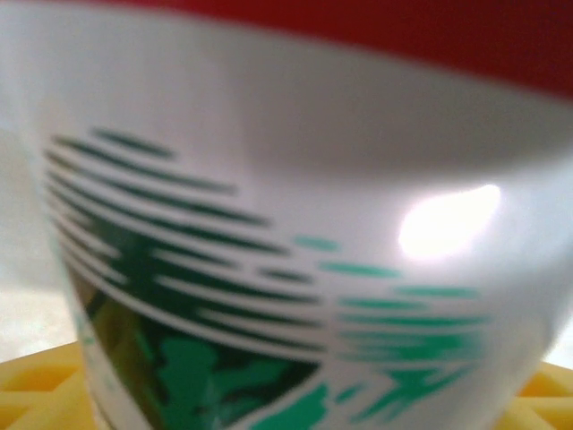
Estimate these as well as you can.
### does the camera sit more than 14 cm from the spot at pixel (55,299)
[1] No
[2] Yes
1

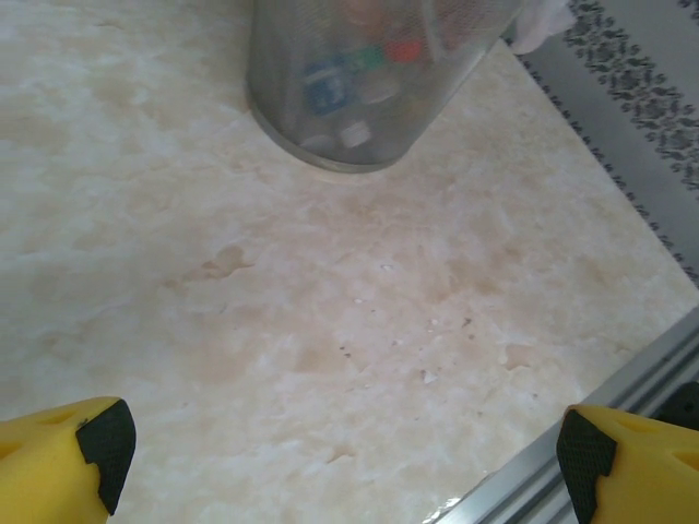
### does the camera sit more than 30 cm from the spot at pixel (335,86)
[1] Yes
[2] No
1

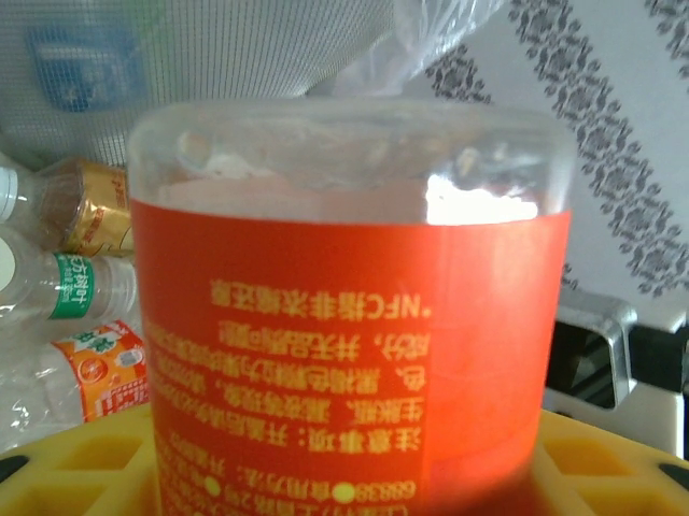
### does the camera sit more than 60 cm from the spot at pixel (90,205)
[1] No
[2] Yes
1

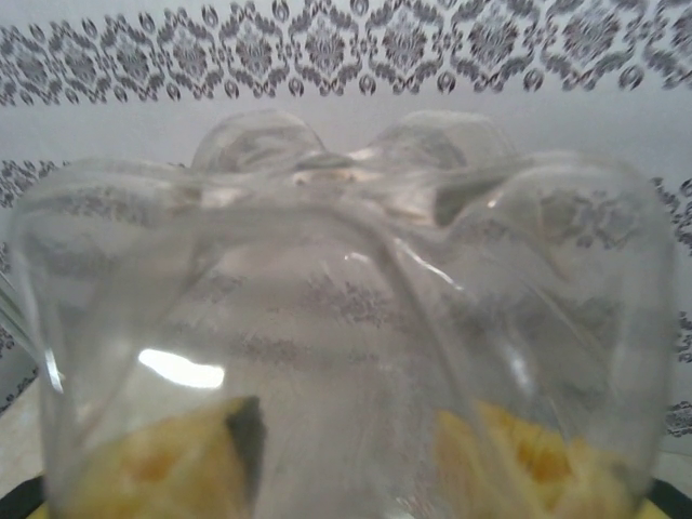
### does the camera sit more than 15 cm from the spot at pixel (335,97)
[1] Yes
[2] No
1

